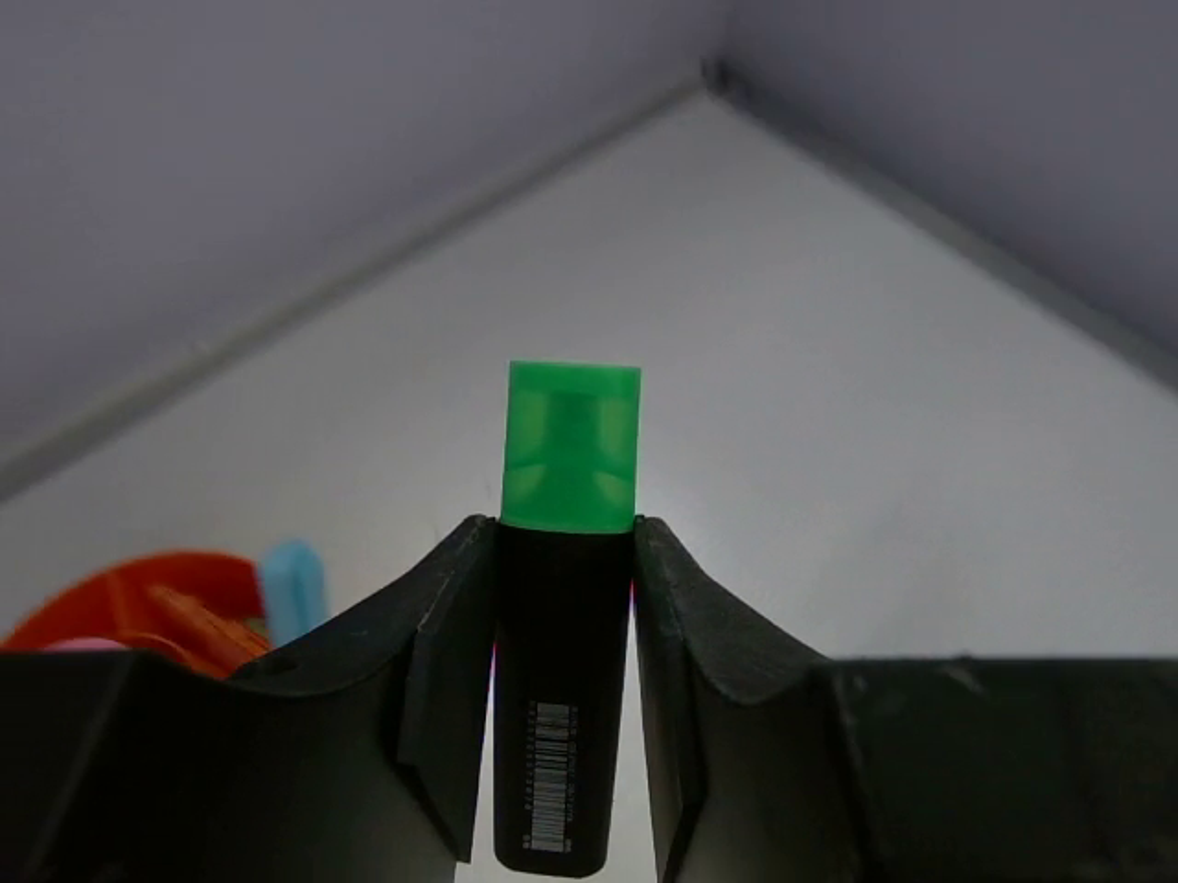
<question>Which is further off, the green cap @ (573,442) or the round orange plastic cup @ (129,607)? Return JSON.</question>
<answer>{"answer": "round orange plastic cup"}</answer>
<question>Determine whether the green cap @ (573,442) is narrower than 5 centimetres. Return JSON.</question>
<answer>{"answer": true}</answer>
